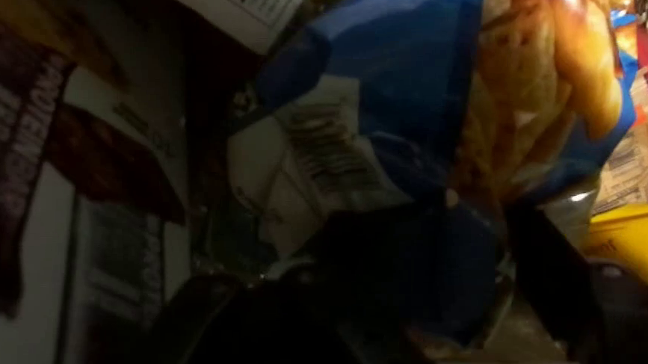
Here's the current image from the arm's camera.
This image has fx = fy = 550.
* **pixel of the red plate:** Not in view
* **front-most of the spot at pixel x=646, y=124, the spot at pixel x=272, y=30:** The spot at pixel x=272, y=30
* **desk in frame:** False
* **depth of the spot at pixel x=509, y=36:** 0.133 m
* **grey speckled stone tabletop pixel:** Not found
